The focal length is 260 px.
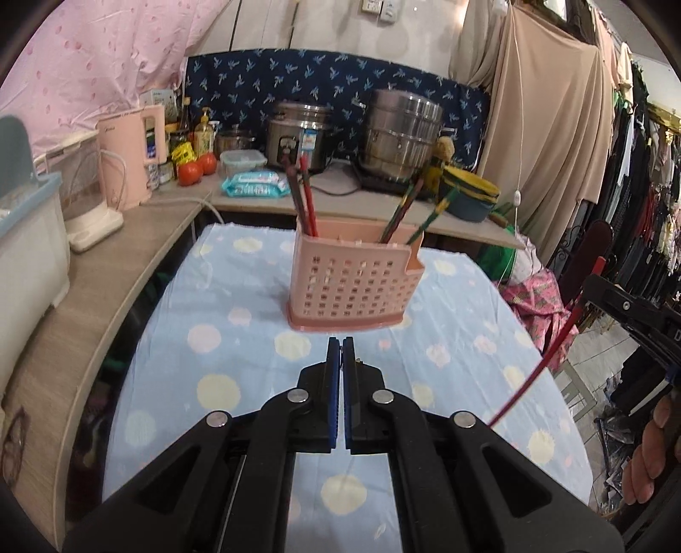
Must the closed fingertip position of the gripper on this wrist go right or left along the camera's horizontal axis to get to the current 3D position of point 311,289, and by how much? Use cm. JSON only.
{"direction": "left", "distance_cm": 3.7}

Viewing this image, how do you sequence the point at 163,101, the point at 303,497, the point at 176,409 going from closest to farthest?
the point at 303,497, the point at 176,409, the point at 163,101

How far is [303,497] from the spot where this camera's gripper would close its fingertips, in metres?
0.20

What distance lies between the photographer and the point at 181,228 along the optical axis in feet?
1.49

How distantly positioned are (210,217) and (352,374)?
65.4 centimetres

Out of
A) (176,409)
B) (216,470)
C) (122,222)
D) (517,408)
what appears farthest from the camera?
(122,222)

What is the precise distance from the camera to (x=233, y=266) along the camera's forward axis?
0.44 metres

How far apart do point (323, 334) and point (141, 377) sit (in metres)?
0.26

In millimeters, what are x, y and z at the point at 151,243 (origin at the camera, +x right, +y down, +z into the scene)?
(-345, -58, 384)

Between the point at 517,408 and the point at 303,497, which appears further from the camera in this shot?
the point at 517,408

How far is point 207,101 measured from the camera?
89.0 centimetres

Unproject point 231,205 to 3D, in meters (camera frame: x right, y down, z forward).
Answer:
(-0.284, -0.181, 0.617)

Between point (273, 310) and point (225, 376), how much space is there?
12.8 cm

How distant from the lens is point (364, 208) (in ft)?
2.41

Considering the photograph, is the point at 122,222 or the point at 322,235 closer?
the point at 322,235

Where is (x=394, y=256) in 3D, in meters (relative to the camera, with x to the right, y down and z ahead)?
(0.067, -0.024, 0.323)

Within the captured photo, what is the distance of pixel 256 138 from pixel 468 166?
1.00m

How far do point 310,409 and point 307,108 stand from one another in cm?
92.8

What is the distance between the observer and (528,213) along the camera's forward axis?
3.829 feet

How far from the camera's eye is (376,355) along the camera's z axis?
0.35 metres

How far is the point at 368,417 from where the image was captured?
0.07 metres

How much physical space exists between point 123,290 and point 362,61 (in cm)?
117.9

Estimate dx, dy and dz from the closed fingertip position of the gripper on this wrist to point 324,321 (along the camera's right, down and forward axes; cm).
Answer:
(-2.4, 3.0, 23.5)

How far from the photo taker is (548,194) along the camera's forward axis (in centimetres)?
103.3

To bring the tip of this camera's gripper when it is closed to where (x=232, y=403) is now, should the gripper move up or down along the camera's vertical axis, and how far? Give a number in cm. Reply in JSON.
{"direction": "down", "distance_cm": 11.1}

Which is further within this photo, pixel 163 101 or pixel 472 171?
pixel 472 171

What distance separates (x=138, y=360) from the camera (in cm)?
25.4
